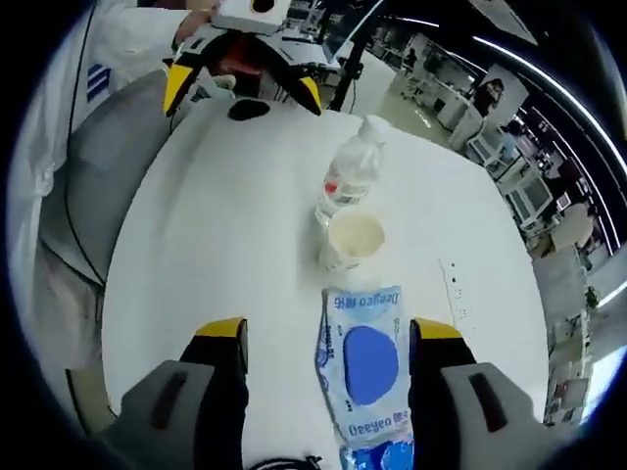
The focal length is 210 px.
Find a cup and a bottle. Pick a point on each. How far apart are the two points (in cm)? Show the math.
Cup: at (356, 235), depth ~ 22.9 cm
Bottle: at (354, 168), depth ~ 22.4 cm
Difference in the image plane ~ 7.5 cm
Depth difference = 22.9 - 22.4 = 0.5 cm
Distance = sqrt(difference in the image plane**2 + depth difference**2) = sqrt(7.5**2 + 0.5**2) = 7.5 cm
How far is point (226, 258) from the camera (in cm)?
25.3
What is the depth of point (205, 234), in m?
0.259
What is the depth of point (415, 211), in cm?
40.3
